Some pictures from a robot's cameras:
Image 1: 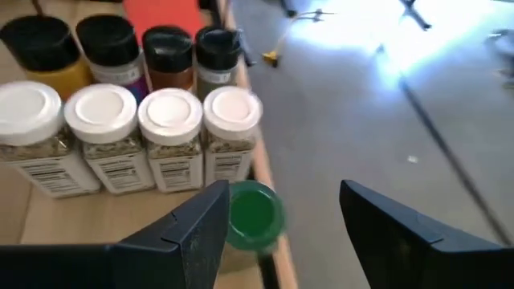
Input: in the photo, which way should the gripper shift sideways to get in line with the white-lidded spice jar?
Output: left
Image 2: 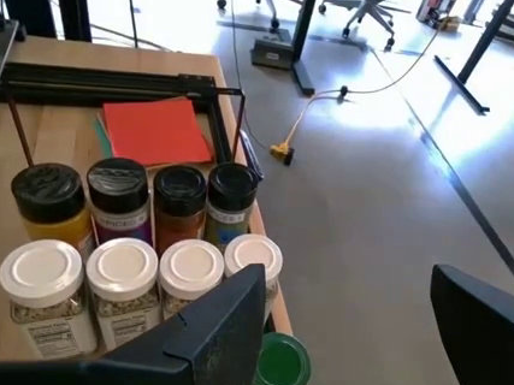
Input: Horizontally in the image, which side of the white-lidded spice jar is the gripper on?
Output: right
